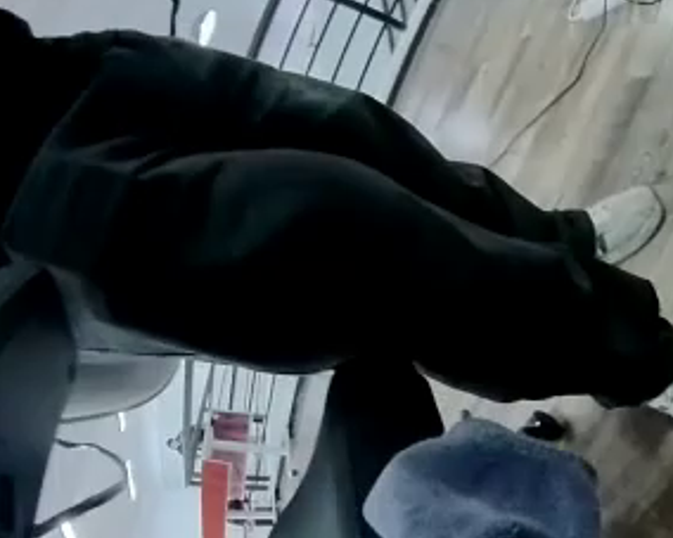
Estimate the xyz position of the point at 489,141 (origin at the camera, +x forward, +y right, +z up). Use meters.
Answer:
(1.131, 0.465, 0.439)

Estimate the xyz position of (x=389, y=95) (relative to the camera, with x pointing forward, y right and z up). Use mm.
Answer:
(2629, 326, 1252)

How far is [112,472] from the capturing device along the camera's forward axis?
3860 millimetres

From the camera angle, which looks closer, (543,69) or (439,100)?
(543,69)

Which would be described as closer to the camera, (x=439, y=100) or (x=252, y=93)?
(x=252, y=93)

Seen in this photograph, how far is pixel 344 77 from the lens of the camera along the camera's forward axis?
2.62m

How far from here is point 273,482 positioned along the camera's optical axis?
3.33m

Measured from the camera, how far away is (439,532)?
0.231 feet

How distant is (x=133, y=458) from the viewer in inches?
148.91

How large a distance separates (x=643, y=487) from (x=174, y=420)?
421.8cm

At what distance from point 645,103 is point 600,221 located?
1.001 feet

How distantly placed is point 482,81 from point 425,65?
1.02 meters

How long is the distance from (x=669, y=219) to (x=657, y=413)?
32.6cm

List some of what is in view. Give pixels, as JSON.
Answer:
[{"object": "blue cloth", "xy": [475, 496]}]

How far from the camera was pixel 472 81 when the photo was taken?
1418 millimetres

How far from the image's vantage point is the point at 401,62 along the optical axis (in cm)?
255.7

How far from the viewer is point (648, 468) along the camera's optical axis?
33.2 centimetres

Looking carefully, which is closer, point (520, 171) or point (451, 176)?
point (451, 176)
